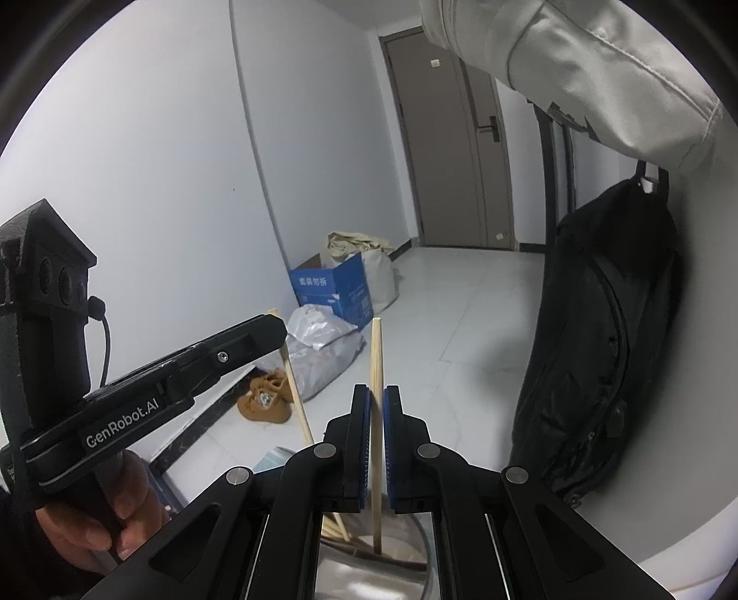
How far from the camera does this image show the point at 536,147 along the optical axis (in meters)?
1.517

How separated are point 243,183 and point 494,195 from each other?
1.758 metres

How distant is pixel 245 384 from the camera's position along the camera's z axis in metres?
1.159

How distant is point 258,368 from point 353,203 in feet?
3.804

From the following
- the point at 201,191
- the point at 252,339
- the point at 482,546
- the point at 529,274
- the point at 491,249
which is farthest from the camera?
the point at 491,249

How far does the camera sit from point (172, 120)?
659mm

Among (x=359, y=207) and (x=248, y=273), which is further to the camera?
(x=359, y=207)

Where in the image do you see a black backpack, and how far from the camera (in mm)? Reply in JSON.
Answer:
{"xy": [609, 333], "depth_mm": 172}

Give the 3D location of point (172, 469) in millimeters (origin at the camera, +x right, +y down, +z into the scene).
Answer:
(-830, 599, 807)

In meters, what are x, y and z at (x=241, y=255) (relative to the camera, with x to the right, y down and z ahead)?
(-0.582, -0.279, 1.094)

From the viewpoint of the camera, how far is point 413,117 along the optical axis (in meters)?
1.840

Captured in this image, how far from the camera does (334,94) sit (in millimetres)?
1365

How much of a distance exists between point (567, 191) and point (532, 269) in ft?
2.858

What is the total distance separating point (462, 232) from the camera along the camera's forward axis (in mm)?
2229

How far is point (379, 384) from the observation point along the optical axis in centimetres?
12.7

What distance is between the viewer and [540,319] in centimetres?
37.2

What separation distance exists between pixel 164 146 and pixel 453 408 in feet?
4.681

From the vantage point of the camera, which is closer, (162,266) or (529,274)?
(162,266)
